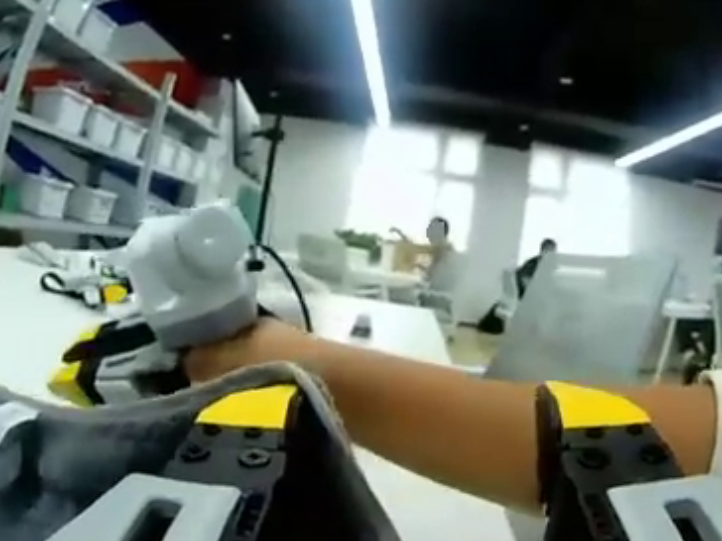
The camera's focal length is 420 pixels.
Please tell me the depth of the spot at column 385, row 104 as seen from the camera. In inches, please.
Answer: 180.6 inches, roughly.
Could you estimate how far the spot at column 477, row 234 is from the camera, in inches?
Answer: 205.9 inches, roughly.
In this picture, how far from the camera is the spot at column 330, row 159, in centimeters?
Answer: It's roughly 546.6 centimeters from the lens.
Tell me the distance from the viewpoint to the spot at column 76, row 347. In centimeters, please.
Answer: 26.6 centimeters from the camera.
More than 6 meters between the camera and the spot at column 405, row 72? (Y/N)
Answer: N
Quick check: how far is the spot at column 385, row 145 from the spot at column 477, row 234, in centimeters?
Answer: They're about 168.8 centimeters apart.
